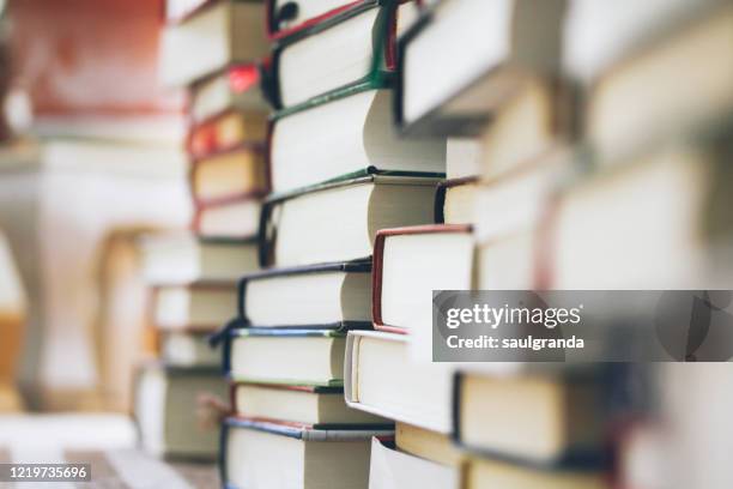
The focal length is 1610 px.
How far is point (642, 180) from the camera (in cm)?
70.5
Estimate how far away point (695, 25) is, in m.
0.689
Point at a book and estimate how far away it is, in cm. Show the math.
Position in the image: (341, 218)
Opposite edges: (260, 242), (434, 191)
Size in the image = sqrt((434 - 260)**2 + (242 - 191)**2) = 181 px
True size ~ 12.0 cm
Distance = focal length * true size / size in the image = 1610 * 12.0 / 181 = 106.7 cm
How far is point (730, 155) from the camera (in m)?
0.683
